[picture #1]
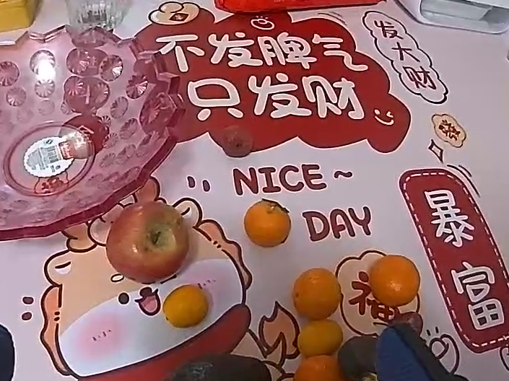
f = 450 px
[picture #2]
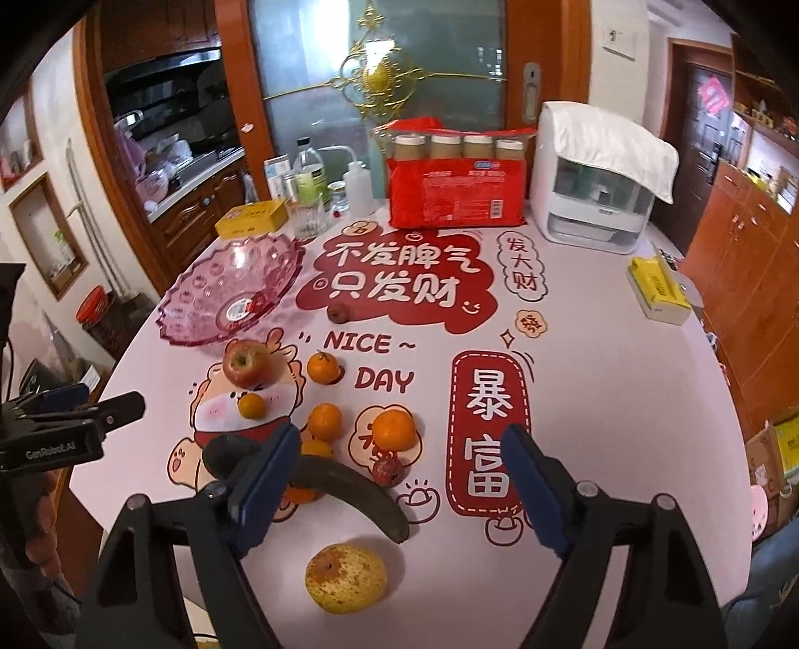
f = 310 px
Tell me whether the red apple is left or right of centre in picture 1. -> Left
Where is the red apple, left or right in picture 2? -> Left
